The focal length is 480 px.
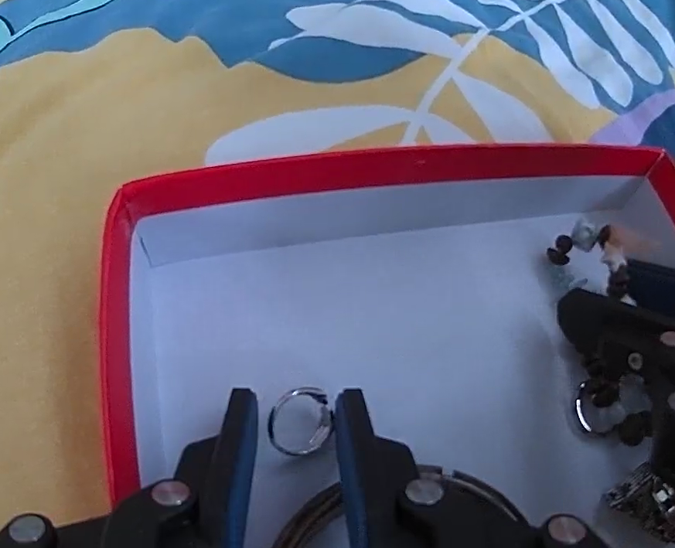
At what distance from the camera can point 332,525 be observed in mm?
113

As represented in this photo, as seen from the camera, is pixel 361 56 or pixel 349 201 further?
pixel 361 56

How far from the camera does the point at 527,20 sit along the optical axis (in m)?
0.259

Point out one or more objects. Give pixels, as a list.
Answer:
- silver ring [299,430]

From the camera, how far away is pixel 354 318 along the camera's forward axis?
14.5 centimetres

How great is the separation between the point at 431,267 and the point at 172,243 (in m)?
0.084

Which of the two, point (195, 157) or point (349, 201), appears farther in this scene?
point (195, 157)

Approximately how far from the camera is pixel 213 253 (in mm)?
146

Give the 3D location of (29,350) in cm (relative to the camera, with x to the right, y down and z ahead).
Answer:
(-9.5, 2.4, 12.4)

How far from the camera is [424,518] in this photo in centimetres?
7.2

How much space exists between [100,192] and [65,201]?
1.4cm

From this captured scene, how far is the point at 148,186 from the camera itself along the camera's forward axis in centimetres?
11.7

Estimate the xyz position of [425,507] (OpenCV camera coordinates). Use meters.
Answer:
(0.016, 0.040, 0.075)

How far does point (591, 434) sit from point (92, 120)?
0.729 feet

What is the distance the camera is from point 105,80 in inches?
7.25

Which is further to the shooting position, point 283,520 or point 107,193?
point 107,193

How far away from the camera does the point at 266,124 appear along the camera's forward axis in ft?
0.581
